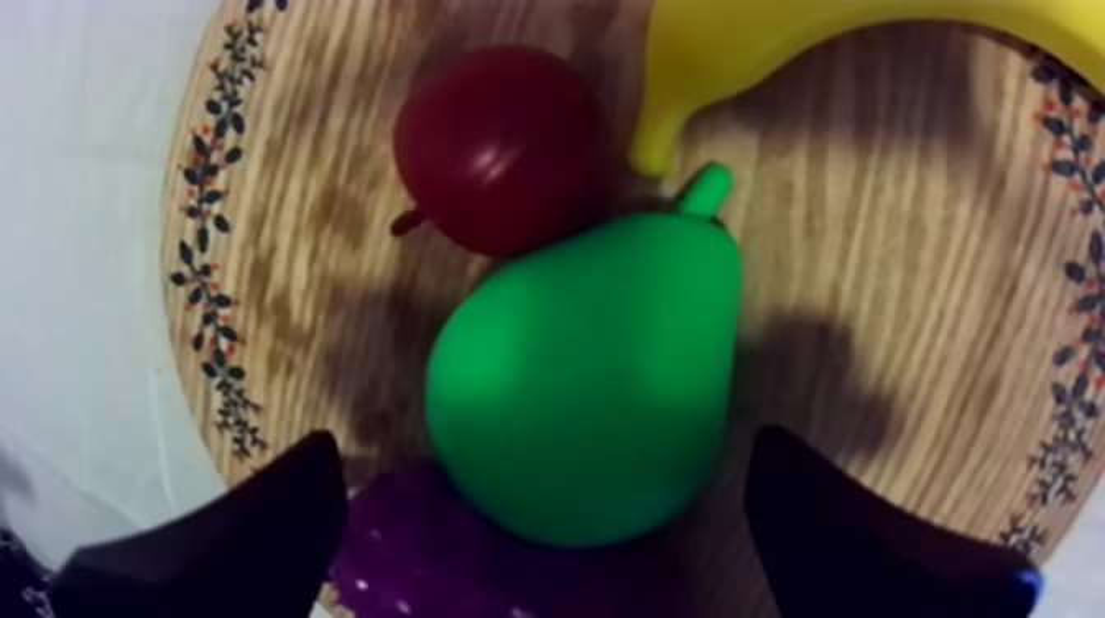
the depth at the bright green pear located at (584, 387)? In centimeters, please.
12.4
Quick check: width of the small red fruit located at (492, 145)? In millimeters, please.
49
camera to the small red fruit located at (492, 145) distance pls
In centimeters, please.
12.5
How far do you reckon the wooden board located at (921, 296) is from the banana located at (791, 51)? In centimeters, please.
7.2
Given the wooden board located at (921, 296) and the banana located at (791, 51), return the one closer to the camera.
banana
